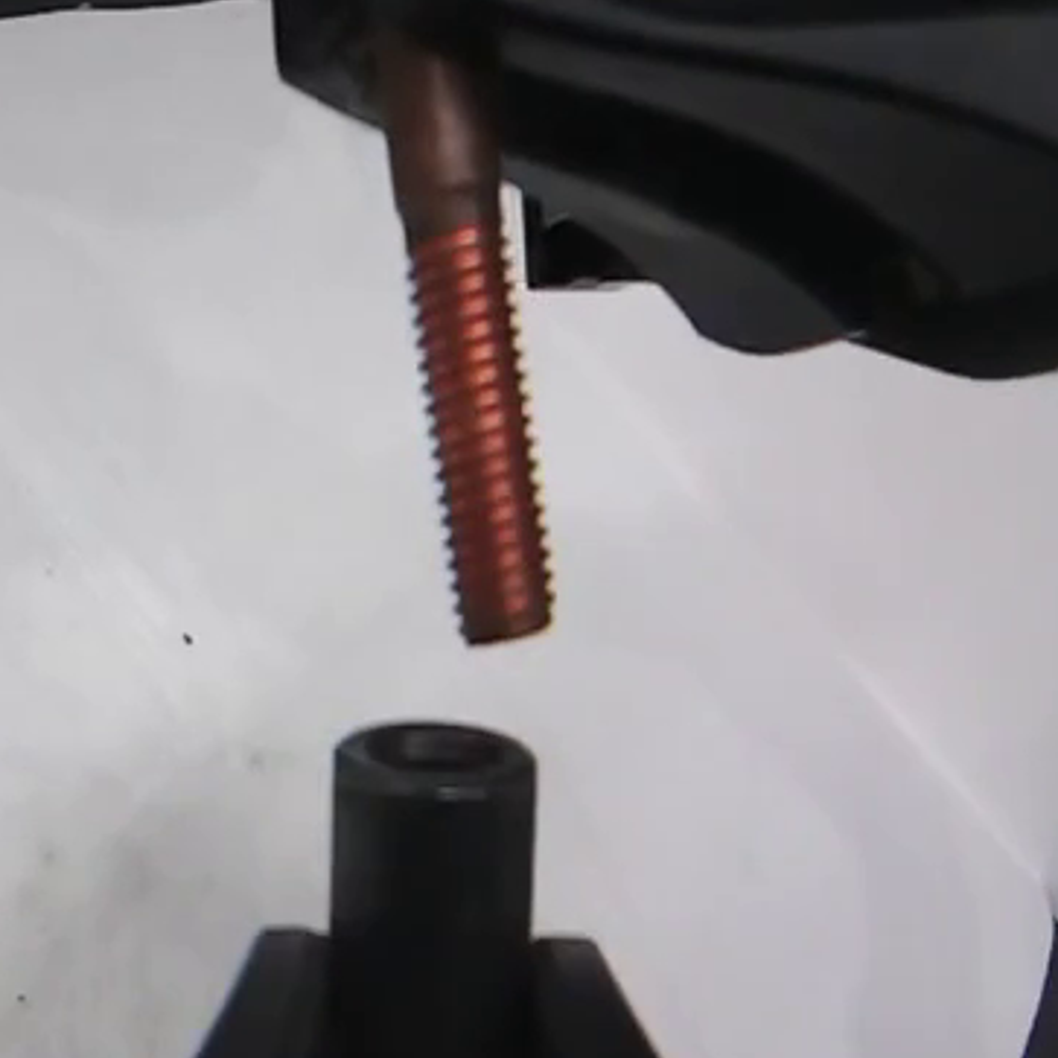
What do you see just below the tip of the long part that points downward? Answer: A black hollow cylinder
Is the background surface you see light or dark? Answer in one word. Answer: Light
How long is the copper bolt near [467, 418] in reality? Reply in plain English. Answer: Around 41 mm, longest side.
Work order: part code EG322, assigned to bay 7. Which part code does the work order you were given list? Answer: The work order lists part code EG322.
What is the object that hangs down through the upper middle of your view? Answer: A reddish threaded bolt
